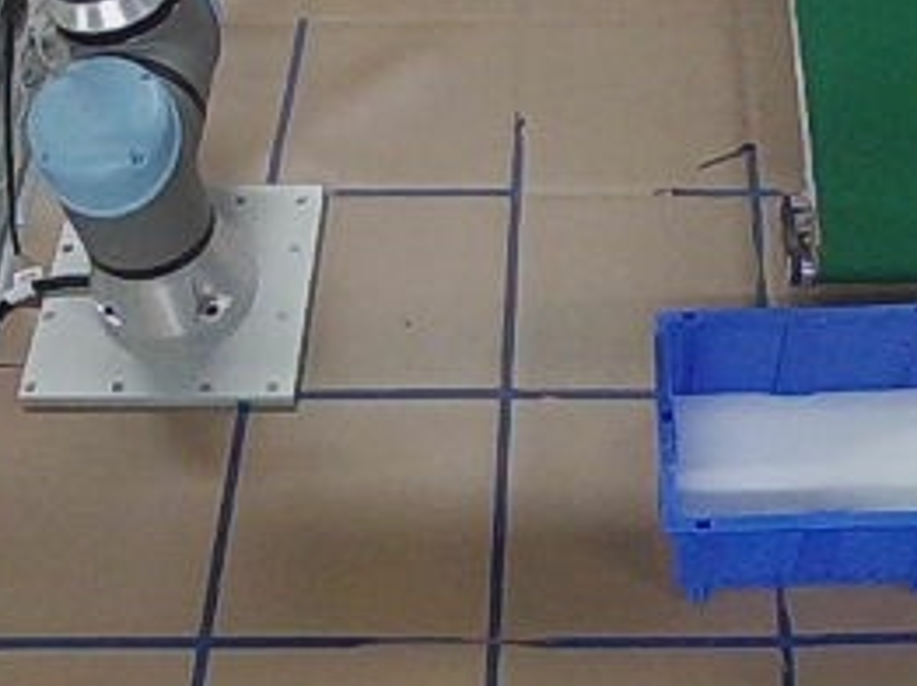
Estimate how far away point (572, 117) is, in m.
1.349
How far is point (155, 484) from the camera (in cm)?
114.2
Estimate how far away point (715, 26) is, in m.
1.410
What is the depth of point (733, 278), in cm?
124.6
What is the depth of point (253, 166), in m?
1.315
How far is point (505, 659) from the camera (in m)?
1.054
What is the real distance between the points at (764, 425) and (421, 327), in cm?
34.5
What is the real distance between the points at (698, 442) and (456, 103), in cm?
49.6
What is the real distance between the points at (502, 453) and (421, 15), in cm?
57.3
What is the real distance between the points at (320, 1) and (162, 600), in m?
0.726
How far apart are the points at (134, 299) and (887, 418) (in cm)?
67.3
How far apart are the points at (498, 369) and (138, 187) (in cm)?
34.3
